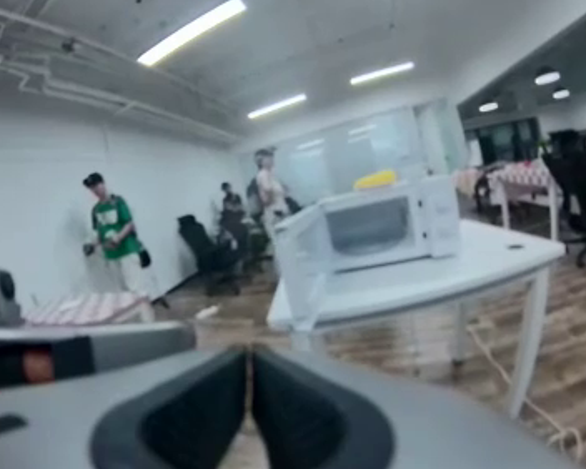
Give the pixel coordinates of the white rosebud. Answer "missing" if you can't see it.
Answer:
missing
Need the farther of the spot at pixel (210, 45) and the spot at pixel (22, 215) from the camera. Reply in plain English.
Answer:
The more distant is the spot at pixel (210, 45).
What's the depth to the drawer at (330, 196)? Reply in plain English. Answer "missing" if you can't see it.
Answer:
missing
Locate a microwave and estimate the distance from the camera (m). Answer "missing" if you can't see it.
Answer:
(375, 225), 1.05 metres
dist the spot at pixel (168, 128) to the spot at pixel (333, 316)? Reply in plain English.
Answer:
About 4.79 metres apart.
